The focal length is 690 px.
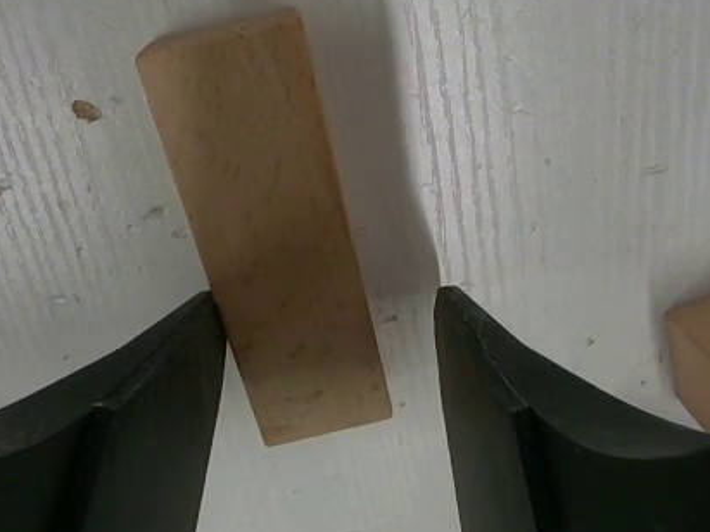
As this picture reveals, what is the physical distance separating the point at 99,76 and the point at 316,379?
7.5 centimetres

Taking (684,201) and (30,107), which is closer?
(30,107)

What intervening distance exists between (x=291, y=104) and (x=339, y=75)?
0.057 feet

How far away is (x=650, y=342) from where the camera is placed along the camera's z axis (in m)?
0.171

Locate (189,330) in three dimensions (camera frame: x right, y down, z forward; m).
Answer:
(-0.028, 0.011, 0.118)

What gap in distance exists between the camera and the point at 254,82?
0.118 m

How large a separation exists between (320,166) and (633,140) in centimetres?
7.0

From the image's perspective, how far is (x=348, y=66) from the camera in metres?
0.132

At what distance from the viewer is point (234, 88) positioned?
118mm

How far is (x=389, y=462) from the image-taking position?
0.588 ft

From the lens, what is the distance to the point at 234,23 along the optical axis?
12.4cm

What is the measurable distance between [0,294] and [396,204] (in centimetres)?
8.7

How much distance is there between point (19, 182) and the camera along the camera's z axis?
136 mm

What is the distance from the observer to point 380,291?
0.156 m

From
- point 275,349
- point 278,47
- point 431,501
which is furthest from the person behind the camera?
point 431,501

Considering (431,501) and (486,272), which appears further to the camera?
(431,501)

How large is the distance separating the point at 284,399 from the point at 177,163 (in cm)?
5.6

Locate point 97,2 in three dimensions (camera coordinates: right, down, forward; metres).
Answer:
(-0.048, -0.049, 0.122)

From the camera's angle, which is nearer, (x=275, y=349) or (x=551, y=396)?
(x=551, y=396)

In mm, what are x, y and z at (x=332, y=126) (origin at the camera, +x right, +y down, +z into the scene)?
(-5, -28, 138)

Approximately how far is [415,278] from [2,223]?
0.291ft

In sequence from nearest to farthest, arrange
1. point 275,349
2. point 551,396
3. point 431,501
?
point 551,396
point 275,349
point 431,501

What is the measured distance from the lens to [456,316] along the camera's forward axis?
0.123 meters
